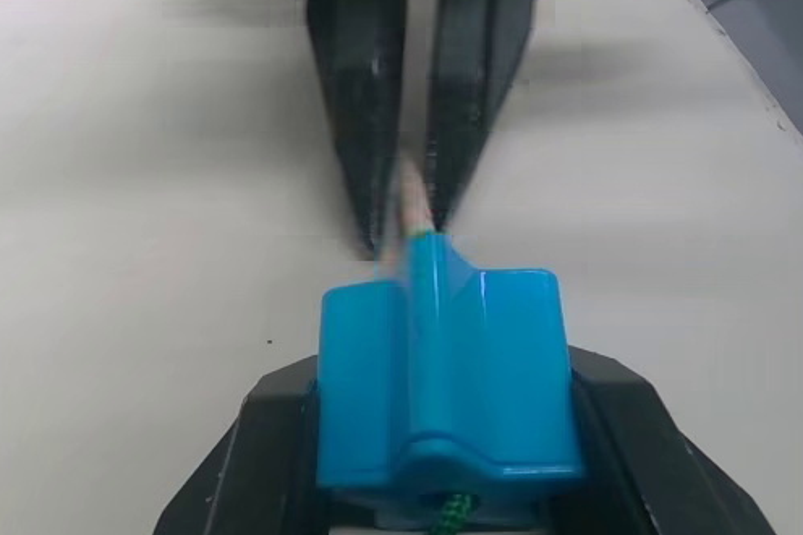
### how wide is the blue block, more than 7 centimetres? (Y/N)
N

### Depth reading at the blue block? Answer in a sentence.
I'd estimate 7.1 centimetres.

